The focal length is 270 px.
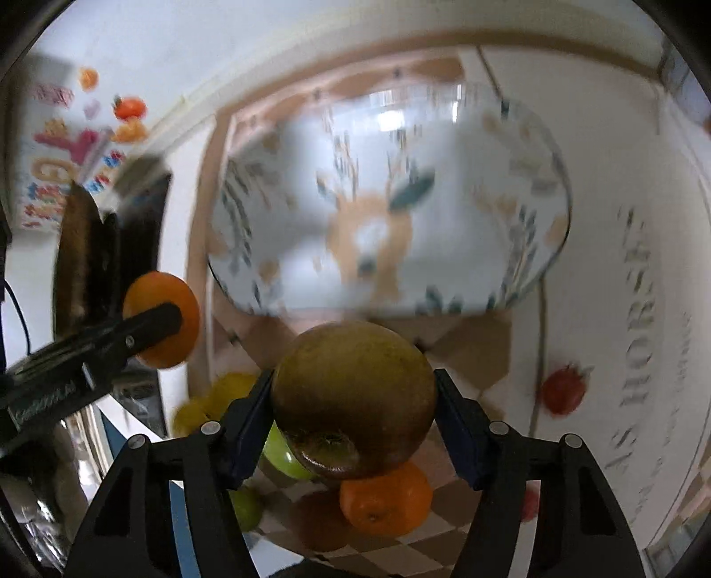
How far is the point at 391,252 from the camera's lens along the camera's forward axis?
0.17 metres

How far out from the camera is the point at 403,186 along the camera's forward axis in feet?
0.56

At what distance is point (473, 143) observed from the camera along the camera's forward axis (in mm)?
152

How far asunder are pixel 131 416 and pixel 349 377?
0.52m

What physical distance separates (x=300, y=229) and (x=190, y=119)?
284 millimetres

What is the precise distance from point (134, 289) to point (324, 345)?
14.1cm

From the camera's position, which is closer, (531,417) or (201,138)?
(531,417)

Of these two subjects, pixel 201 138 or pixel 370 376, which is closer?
pixel 370 376

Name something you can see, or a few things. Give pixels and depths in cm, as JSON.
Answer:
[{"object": "red fruit", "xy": [562, 389], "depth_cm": 12.5}, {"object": "brownish-green round fruit", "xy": [353, 396], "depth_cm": 7.8}, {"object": "plate", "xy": [387, 196], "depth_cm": 17.7}]

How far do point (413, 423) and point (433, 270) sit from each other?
0.339 ft

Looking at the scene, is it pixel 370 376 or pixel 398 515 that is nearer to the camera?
pixel 370 376

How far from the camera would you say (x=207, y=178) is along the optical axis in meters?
0.27

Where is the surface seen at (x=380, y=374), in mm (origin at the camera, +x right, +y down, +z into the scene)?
(8, 22, 80)

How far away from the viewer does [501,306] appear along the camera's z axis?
0.15 metres

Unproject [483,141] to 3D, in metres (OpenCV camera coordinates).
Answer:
(0.088, -0.109, 0.149)

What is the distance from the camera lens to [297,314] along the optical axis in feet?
0.68

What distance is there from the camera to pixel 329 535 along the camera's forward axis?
0.19 metres

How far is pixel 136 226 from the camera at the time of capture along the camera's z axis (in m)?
0.34
